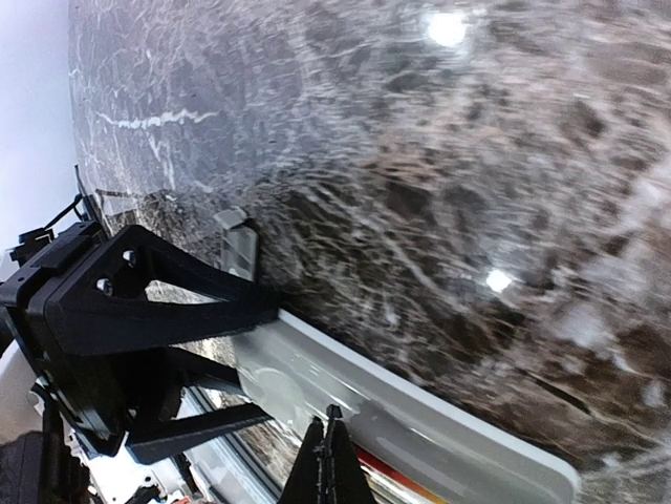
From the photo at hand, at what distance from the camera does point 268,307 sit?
0.127 metres

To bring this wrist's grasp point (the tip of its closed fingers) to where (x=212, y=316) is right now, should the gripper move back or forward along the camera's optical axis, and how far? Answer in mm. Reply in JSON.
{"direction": "forward", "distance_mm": 21}

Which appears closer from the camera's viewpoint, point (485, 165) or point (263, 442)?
point (485, 165)

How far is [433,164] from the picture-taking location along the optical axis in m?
0.074

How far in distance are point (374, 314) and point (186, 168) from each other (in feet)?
0.397

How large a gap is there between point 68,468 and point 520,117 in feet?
0.524

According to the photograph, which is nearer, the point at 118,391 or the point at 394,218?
the point at 394,218

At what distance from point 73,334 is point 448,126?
12.2cm

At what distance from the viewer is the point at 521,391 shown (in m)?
0.073

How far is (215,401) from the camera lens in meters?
0.276

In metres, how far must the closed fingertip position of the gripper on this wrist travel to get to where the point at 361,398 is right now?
0.015

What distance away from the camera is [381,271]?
0.095 m

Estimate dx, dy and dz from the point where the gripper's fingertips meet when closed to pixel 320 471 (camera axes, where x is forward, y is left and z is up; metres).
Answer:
(-0.025, 0.002, 0.004)

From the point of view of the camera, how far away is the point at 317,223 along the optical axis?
4.24 inches

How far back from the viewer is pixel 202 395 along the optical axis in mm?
300

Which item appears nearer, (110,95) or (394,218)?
(394,218)

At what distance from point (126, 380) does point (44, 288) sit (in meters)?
0.067

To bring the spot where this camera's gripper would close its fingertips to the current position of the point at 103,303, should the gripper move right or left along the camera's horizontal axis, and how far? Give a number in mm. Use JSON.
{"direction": "left", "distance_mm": 73}

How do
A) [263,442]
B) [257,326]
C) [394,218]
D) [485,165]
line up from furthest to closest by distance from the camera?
[263,442], [257,326], [394,218], [485,165]

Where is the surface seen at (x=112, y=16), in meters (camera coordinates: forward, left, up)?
(0.203, 0.165, 0.183)

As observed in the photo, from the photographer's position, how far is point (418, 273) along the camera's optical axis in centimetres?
8.6

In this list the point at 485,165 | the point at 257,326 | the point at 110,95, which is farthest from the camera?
the point at 110,95

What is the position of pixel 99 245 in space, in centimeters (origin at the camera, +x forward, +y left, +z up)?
(13.0, 9.5, 0.3)

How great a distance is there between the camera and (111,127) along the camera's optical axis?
0.266 m

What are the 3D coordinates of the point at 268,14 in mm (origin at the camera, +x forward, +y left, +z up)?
(93, 17, 73)

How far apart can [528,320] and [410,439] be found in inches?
1.68

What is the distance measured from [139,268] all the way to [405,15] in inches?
5.15
